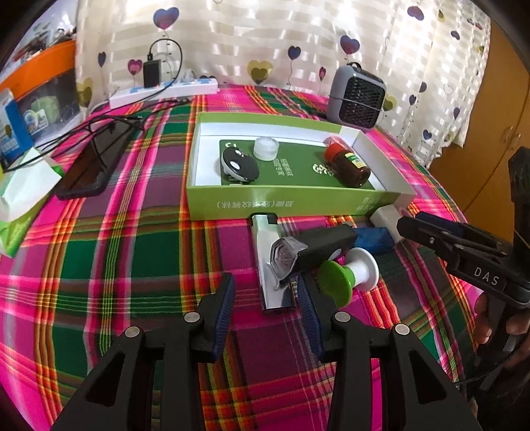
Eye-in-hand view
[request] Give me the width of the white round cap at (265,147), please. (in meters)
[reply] 0.027 m
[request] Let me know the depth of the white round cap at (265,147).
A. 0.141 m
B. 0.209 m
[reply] B.
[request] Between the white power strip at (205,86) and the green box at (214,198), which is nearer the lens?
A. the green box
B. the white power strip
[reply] A.
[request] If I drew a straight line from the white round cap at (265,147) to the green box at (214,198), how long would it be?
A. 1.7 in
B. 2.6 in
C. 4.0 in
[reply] C.
